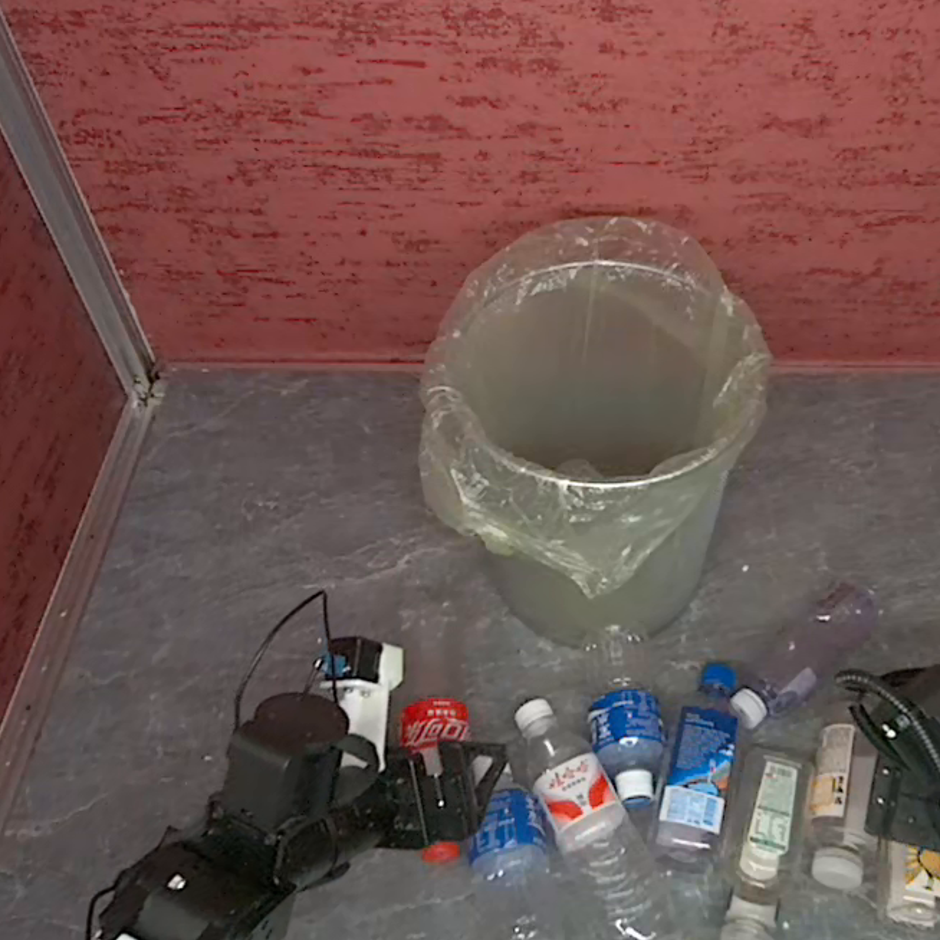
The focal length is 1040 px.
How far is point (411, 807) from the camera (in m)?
0.71
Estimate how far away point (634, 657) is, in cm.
100.4
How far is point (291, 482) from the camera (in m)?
1.14
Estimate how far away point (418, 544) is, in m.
1.09
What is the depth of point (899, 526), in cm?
110.3
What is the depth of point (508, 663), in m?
1.00
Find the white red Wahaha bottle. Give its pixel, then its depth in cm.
(575, 794), 85.2 cm
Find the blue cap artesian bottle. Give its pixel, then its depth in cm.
(705, 742), 87.8 cm
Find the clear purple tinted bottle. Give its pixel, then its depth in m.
(841, 624), 1.007 m
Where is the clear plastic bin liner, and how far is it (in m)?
(585, 375), 1.006 m
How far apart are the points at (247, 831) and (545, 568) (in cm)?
29.5
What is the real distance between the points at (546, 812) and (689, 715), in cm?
14.5
